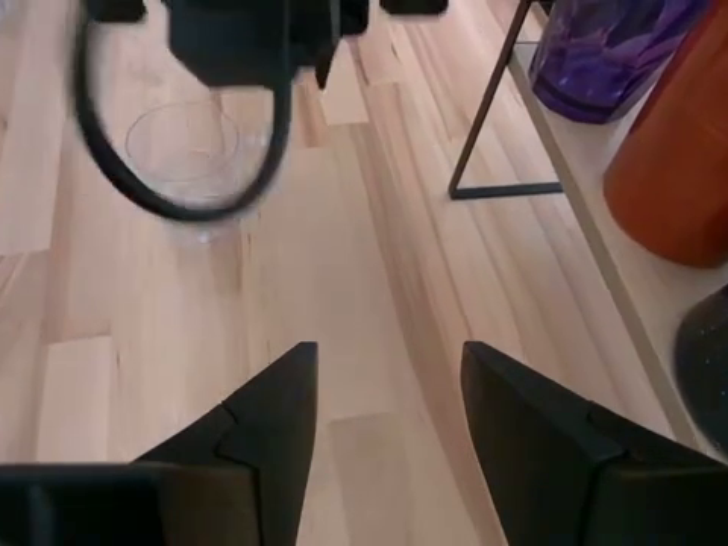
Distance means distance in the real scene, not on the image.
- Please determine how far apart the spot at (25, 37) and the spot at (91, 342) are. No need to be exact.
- Around 35 centimetres, point to point.
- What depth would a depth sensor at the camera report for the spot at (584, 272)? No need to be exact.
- 41 centimetres.
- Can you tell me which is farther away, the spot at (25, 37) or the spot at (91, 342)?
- the spot at (25, 37)
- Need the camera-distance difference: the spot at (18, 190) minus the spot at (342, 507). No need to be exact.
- The spot at (18, 190) is 9 centimetres farther back.
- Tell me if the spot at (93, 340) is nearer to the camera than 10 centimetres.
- no
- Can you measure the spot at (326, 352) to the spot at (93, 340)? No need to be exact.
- Best guess: 16 centimetres.
